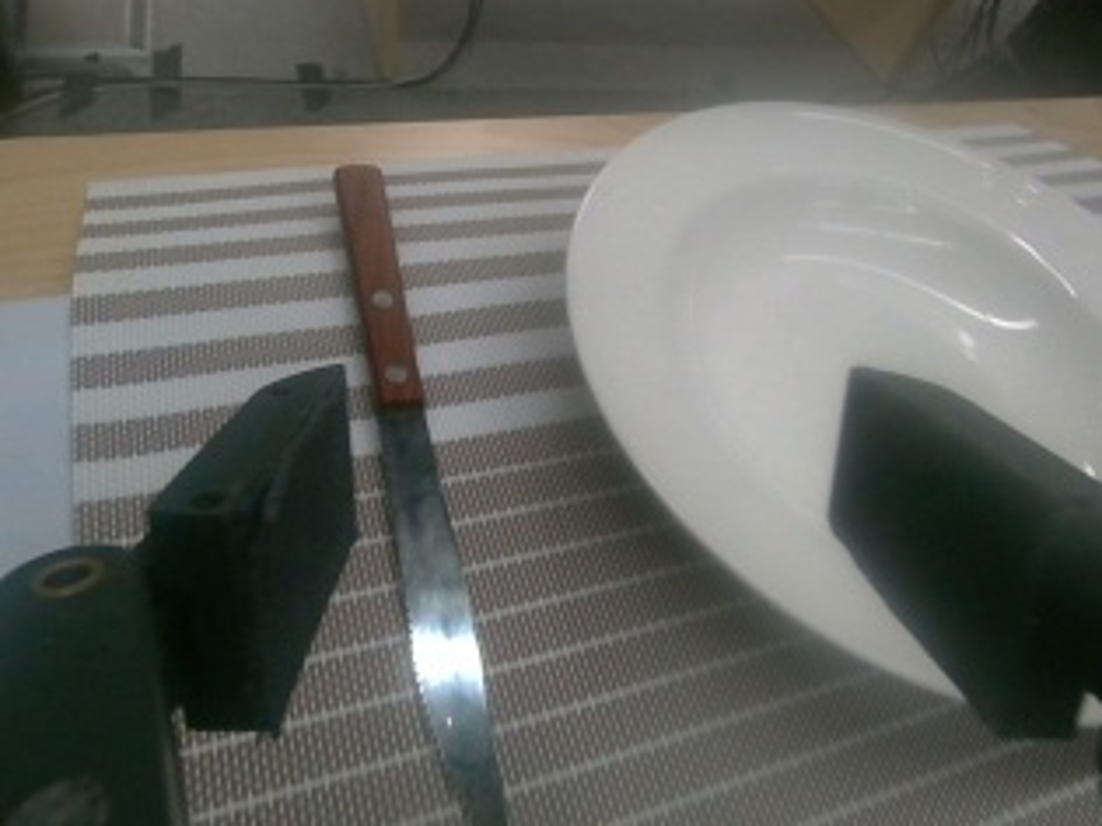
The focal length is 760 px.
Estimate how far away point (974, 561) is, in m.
0.080
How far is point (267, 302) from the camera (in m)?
0.230
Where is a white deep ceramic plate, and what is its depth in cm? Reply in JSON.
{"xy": [893, 316], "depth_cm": 25.8}
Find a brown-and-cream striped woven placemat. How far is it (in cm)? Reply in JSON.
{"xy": [215, 316], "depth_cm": 22.3}
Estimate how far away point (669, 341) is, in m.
0.214
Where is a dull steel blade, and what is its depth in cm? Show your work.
Pixel: (411, 460)
Edge pixels: (387, 503), (441, 492)
Apparent size = √((441 − 387)² + (503 − 492)²) = 55 px
Actual size ≈ 1.4 cm
Depth = focal length × actual size ÷ apparent size = 760 × 1.4 ÷ 55 = 19.3 cm
